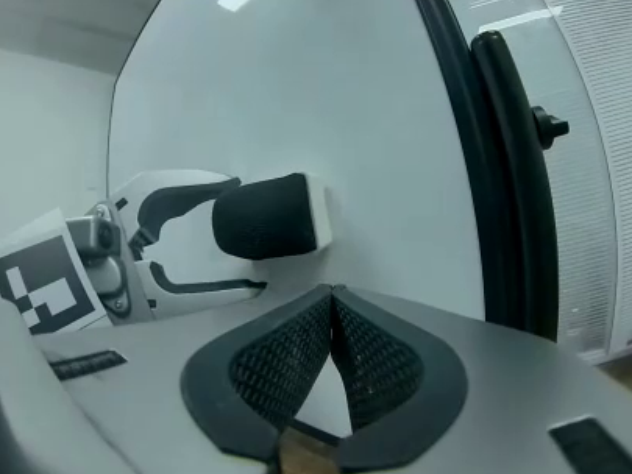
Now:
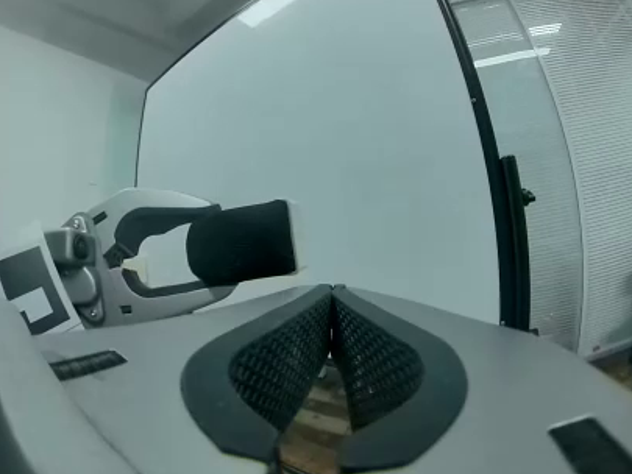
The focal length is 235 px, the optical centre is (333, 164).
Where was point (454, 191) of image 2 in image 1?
[384, 132]
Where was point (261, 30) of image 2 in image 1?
out of view
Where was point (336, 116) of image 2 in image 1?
[230, 55]
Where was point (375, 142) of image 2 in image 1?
[266, 76]
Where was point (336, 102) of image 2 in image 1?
[232, 37]
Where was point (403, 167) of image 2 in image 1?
[299, 104]
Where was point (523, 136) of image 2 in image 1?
[546, 102]
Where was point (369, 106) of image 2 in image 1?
[263, 29]
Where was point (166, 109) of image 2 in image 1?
[125, 99]
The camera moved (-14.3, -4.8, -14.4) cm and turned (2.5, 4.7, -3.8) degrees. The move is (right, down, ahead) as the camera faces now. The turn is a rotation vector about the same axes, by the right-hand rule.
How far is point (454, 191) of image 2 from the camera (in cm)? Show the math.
In image 1: (384, 132)
Lens distortion: too large to triangulate
Depth by eye ≈ 29.8 cm
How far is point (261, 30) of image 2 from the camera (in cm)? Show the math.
In image 1: out of view, so can't triangulate
Depth by eye ≈ 53.2 cm
